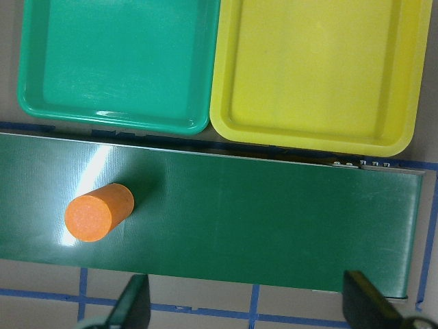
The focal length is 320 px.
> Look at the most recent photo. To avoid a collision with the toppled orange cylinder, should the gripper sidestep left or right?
right
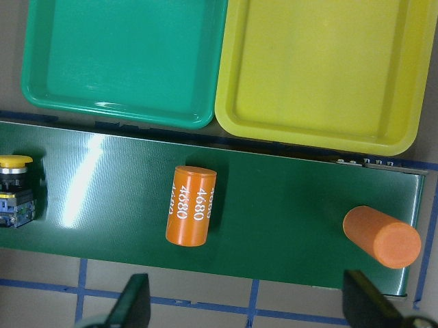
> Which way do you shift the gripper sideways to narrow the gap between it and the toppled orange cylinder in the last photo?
right
